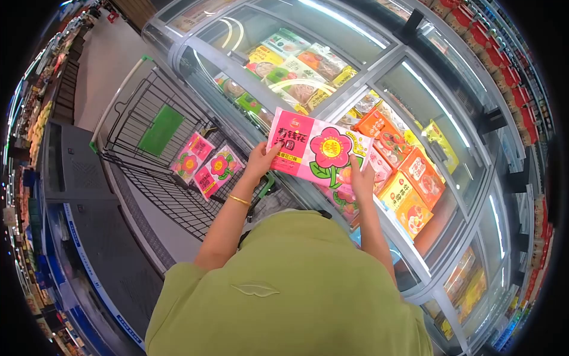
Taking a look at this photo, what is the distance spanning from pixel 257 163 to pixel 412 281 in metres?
0.71

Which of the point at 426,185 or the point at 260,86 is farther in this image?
the point at 426,185

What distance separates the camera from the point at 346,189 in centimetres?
45.4

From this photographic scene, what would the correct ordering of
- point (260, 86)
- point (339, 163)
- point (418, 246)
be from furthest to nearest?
point (418, 246), point (260, 86), point (339, 163)

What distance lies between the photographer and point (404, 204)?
0.65 m

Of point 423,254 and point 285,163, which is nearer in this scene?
point 285,163

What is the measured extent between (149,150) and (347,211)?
104.5 centimetres

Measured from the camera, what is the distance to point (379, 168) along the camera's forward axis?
73.1cm

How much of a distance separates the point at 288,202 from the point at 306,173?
0.95 meters

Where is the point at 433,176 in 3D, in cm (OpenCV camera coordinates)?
(72.1, -1.3, 67.3)

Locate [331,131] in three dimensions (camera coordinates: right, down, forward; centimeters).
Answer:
(12.2, -12.3, 46.1)

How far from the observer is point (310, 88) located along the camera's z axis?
78.9 centimetres

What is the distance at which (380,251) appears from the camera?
1.159 ft

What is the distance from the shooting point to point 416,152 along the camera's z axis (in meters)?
0.70

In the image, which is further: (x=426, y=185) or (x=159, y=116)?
(x=159, y=116)

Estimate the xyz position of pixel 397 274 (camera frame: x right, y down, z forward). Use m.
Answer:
(0.482, 0.408, 0.586)

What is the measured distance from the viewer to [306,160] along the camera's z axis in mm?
472

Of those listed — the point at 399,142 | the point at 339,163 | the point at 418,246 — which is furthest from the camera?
the point at 399,142

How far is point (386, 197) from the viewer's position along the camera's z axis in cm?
65.7

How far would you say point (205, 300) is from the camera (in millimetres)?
138

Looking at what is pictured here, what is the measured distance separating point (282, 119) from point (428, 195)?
29.40 inches

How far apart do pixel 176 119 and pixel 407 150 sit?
117.4 cm

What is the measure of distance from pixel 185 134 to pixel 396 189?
1.11 meters
